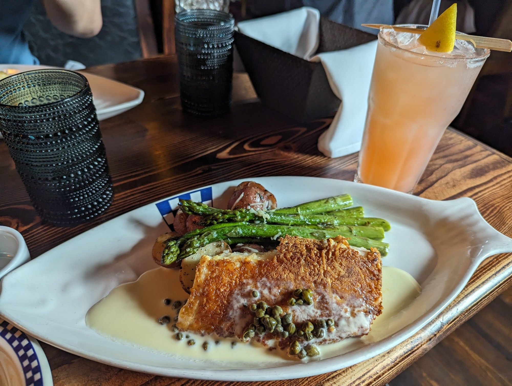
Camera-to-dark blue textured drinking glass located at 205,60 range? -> The dark blue textured drinking glass located at 205,60 appears at a camera distance of 46.0 centimeters.
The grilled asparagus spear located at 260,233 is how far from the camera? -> The grilled asparagus spear located at 260,233 is at a depth of 33.1 centimeters.
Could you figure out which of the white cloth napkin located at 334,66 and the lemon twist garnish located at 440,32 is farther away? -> Of the white cloth napkin located at 334,66 and the lemon twist garnish located at 440,32, the more distant from the viewpoint is the white cloth napkin.
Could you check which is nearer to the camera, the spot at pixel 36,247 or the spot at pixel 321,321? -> Of the two, the spot at pixel 36,247 and the spot at pixel 321,321, the one nearest the camera is the spot at pixel 321,321.
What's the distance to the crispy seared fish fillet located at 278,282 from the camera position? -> The crispy seared fish fillet located at 278,282 sits 29.1 centimeters from the camera.
